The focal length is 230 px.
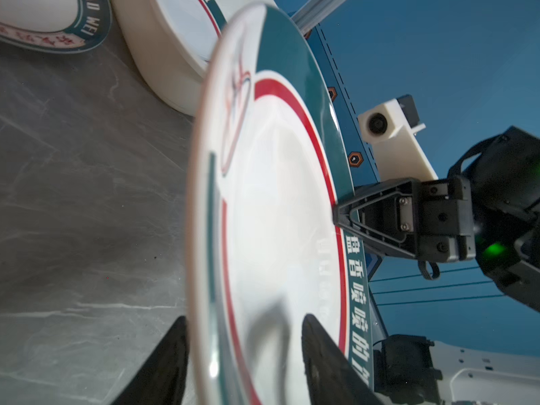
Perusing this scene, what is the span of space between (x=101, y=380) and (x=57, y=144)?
0.176m

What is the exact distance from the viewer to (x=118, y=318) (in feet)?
0.570

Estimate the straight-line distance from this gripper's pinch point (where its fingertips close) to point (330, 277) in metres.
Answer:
0.092

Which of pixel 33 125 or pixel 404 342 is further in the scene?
pixel 404 342

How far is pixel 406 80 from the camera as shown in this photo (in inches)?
24.34

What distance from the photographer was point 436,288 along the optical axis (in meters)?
0.677

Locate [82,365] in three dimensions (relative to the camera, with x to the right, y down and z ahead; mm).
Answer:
(-132, 107, 148)

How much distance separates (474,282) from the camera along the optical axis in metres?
0.639

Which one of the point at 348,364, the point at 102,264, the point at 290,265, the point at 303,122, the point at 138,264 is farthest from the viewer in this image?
the point at 138,264

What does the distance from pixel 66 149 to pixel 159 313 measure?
0.157 m

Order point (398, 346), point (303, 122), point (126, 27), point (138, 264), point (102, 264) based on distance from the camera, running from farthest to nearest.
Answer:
point (398, 346), point (126, 27), point (138, 264), point (102, 264), point (303, 122)

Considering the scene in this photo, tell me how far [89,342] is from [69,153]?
0.142 metres

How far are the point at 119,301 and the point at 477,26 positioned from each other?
0.817 meters

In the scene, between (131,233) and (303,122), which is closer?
(303,122)

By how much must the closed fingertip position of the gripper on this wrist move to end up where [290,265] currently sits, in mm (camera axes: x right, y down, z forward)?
(21, -18, 30)

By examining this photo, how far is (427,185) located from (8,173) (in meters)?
0.331

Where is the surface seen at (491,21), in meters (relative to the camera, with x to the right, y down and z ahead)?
(0.473, -0.365, 0.537)

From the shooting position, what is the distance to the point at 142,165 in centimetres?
22.9

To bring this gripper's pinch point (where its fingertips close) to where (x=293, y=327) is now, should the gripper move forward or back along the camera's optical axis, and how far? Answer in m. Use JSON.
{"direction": "forward", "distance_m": 0.023}

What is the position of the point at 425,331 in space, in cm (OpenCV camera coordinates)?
(44.0, 34.6, 70.9)

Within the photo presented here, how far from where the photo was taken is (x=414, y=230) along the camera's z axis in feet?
0.686

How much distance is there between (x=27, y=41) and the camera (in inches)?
6.25

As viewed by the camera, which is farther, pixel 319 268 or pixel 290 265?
pixel 319 268

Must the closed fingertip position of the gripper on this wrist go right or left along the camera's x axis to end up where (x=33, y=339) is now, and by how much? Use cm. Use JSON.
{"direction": "left", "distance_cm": 14.1}

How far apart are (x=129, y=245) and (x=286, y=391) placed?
0.171 m

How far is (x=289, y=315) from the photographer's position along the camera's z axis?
0.115 metres

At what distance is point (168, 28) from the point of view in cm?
19.6
